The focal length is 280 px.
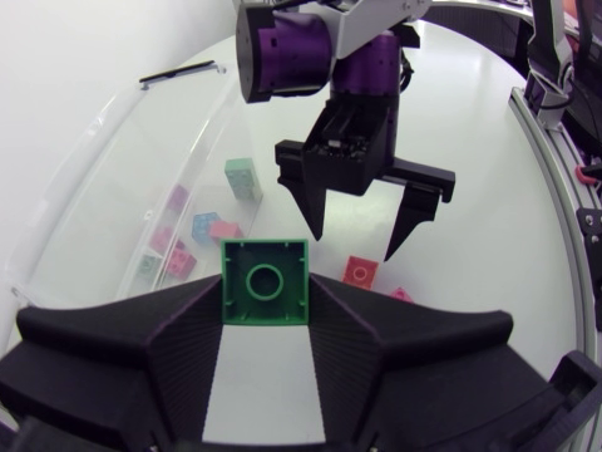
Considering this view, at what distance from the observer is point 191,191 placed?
173 millimetres

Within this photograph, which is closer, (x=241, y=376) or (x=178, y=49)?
(x=241, y=376)

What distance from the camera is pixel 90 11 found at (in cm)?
39.0

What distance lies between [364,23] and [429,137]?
286 mm

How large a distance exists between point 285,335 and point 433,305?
0.156 metres

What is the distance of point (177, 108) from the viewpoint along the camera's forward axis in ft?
0.980

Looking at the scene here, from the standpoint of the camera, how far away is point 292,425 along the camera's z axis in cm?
22.5

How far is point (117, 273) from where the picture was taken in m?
0.291

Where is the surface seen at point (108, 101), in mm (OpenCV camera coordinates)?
(-469, -305, 533)

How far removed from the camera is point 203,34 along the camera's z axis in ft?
2.865

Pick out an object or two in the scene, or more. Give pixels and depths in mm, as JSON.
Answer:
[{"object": "green brick", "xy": [265, 281], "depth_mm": 102}]

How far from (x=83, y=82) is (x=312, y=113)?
52.9cm

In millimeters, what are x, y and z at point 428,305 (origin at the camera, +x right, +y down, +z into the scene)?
(134, 84, 268)

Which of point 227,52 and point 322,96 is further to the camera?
point 227,52

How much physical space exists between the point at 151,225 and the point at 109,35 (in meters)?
0.697

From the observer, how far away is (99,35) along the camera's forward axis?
17.55 inches

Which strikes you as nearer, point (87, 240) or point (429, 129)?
point (87, 240)

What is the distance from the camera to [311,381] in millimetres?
248
